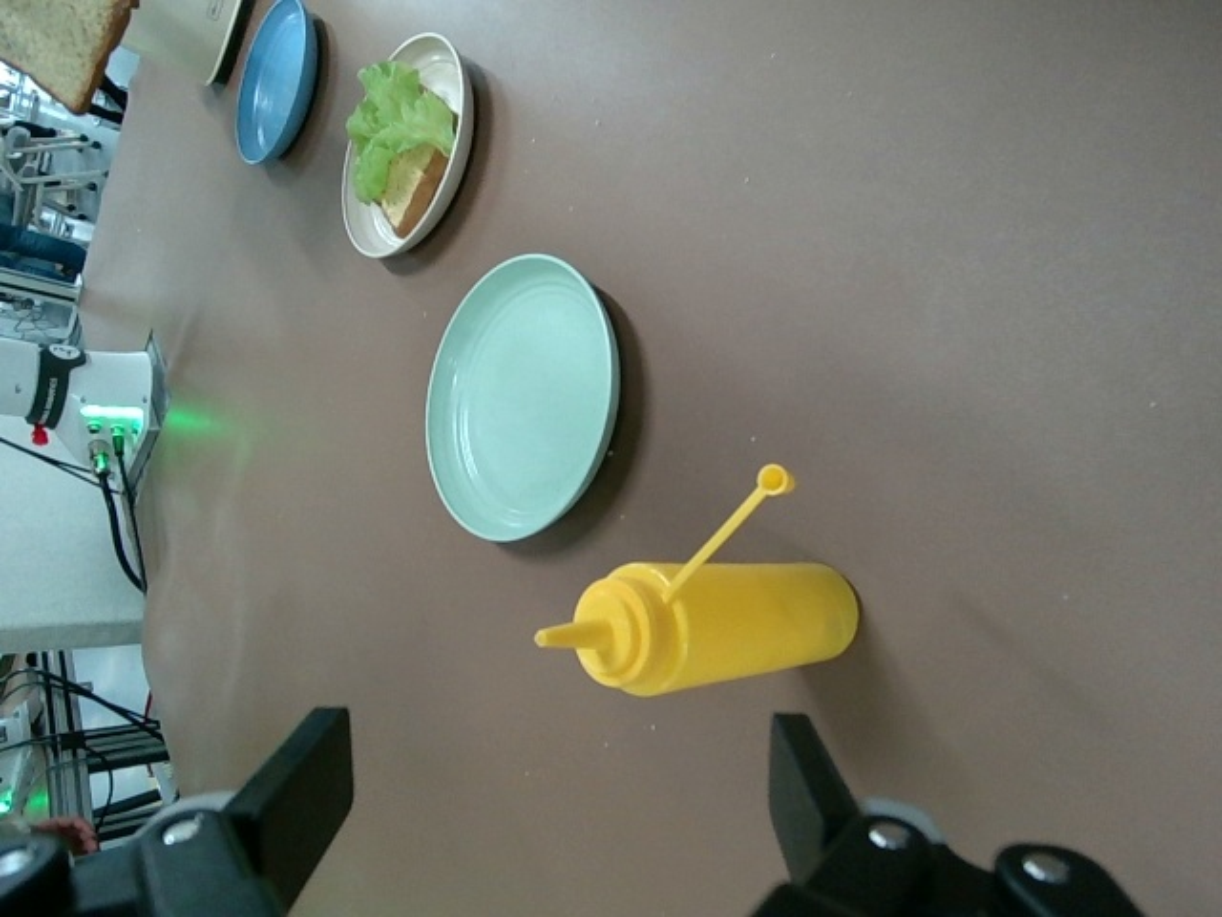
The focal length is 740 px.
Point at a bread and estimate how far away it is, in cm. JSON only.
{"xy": [417, 170], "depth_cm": 63.2}
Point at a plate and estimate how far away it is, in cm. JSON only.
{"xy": [524, 386], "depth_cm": 53.1}
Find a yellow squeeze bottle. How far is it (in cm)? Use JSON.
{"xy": [659, 629], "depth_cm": 25.0}
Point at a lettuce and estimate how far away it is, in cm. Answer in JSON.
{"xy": [401, 115], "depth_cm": 62.7}
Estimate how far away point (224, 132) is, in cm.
106.7
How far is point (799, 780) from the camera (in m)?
0.12
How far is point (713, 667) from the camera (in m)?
0.27
